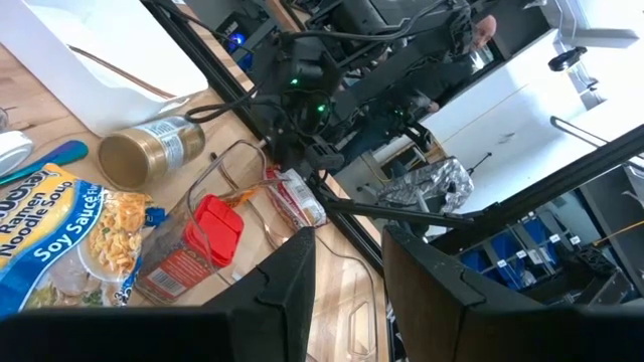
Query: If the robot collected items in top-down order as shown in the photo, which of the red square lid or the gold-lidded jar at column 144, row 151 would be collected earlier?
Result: the gold-lidded jar
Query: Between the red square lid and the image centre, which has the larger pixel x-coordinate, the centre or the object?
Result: the centre
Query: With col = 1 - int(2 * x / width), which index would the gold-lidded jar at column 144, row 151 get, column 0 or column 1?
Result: column 1
